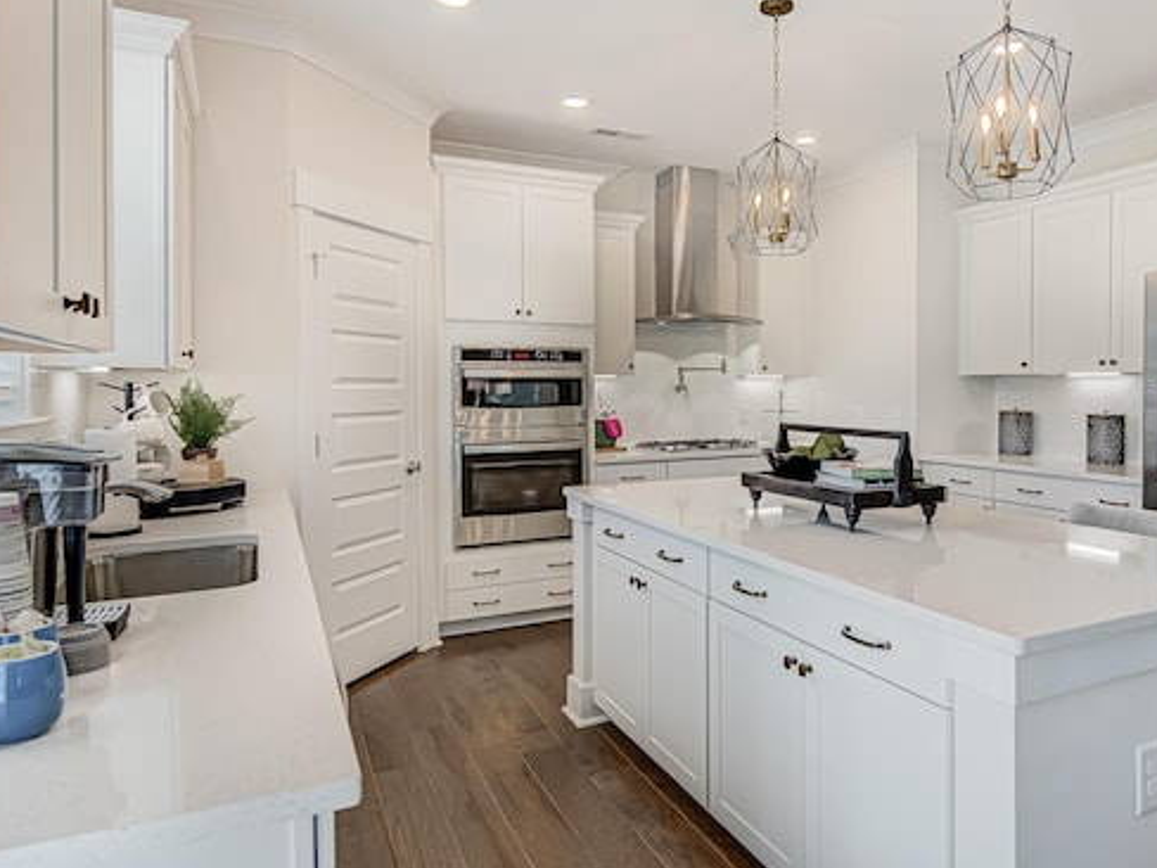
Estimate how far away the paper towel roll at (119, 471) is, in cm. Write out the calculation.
Endpoints: (108, 428), (116, 535)
Real size ≈ 31.6 cm
Apparent size = √((116 − 108)² + (535 − 428)²) = 107 px
Focal length ≈ 850 px
Depth = focal length × real size / apparent size = 850 × 31.6 / 107 = 251.0 cm
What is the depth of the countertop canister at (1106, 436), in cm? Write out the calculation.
Endpoints: (1106, 412), (1106, 466)
Real size ≈ 28.7 cm
Apparent size = 466 − 412 = 54 px
Depth = focal length × real size / apparent size = 850 × 28.7 / 54 = 451.8 cm
